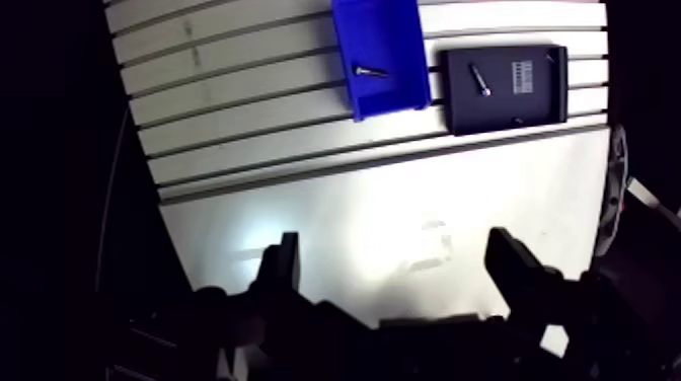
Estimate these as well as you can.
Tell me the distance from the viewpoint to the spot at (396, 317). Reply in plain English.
Its depth is about 70.2 cm.
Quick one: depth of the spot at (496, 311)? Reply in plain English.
74.5 cm or so.
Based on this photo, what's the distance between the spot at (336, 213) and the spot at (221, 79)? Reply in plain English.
Just about 26.7 cm.
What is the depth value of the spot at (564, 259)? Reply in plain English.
Depth: 67.9 cm.
